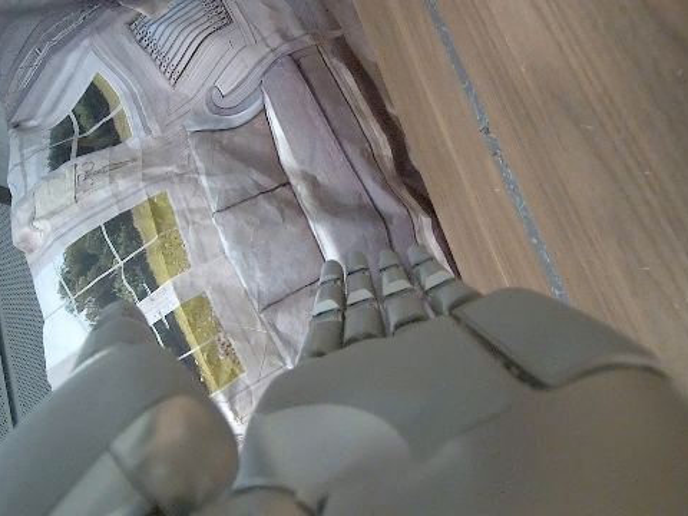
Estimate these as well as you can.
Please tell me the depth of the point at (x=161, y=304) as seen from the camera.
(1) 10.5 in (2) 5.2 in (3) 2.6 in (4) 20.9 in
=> 4
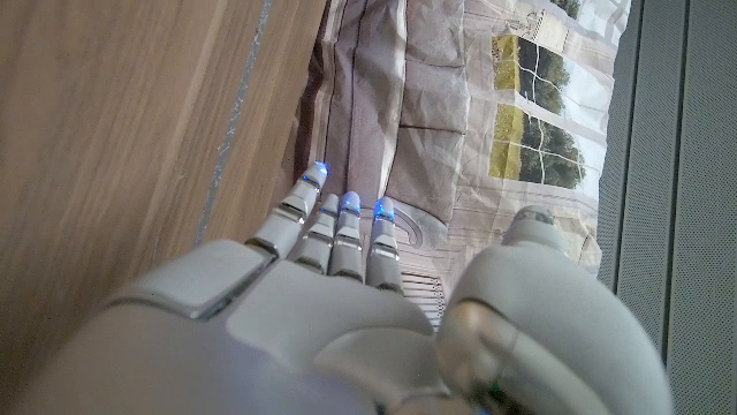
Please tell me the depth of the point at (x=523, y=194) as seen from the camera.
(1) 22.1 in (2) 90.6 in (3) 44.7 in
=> 1
